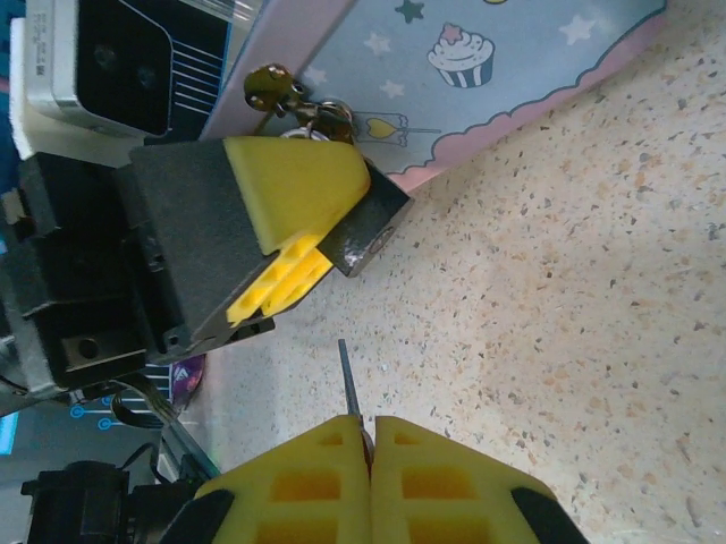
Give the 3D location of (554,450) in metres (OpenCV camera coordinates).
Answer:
(0.059, 0.055, 0.138)

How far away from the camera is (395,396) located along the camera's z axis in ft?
0.69

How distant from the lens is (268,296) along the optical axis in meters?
0.16

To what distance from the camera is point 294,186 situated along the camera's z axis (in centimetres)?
12.2

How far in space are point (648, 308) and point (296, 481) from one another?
4.12 inches

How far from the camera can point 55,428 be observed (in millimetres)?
642

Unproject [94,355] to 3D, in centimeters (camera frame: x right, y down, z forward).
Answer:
(-7.9, 2.3, 12.8)

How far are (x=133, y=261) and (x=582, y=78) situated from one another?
145 mm

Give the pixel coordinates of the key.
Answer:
(348, 379)

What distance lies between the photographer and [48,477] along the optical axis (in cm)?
36.9

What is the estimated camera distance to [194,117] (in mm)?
782

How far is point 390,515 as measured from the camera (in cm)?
5.8

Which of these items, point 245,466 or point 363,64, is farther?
point 363,64

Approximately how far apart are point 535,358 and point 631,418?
34mm

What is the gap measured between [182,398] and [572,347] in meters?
0.53

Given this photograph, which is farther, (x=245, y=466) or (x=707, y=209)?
(x=707, y=209)

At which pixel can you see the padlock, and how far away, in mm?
(372,232), 134 mm

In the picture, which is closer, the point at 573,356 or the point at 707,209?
the point at 707,209

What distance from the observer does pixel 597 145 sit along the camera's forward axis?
14.1cm
